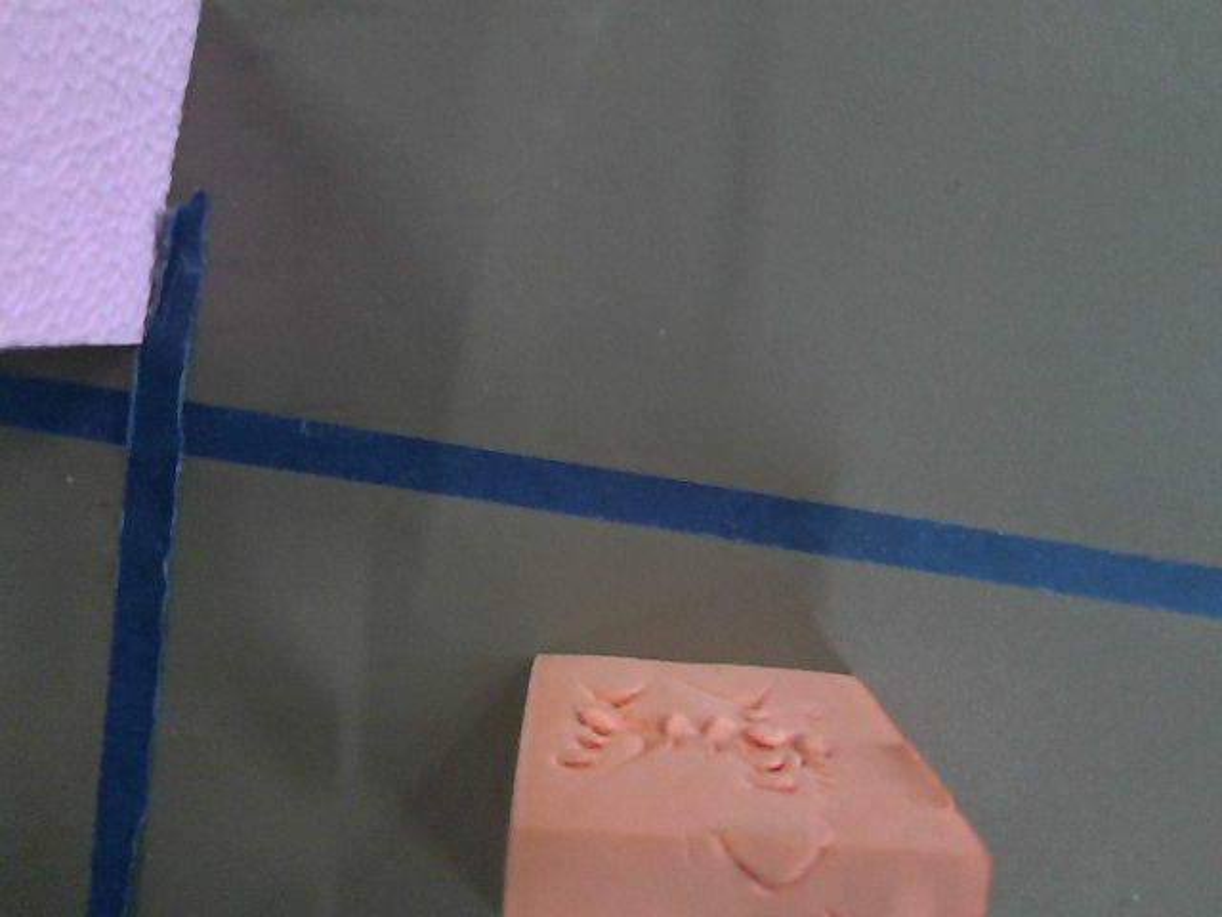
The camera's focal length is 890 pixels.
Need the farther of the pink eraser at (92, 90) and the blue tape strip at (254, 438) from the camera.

That would be the blue tape strip.

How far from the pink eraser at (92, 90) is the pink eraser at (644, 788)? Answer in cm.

Roughly 12.3 cm.

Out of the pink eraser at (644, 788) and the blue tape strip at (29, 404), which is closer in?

It looks like the pink eraser is nearer.

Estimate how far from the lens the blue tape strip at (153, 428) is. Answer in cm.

Its depth is about 15.9 cm.

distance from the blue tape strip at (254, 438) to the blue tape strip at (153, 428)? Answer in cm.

My estimate is 1.8 cm.

